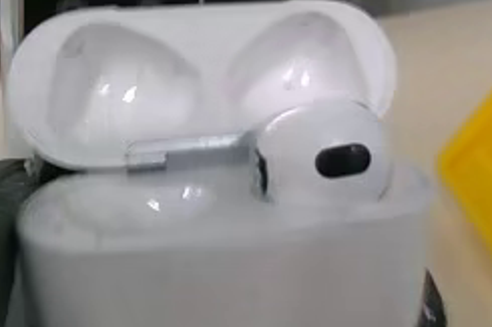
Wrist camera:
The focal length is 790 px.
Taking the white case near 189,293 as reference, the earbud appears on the right side in the photo.
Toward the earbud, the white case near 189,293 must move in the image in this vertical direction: up.
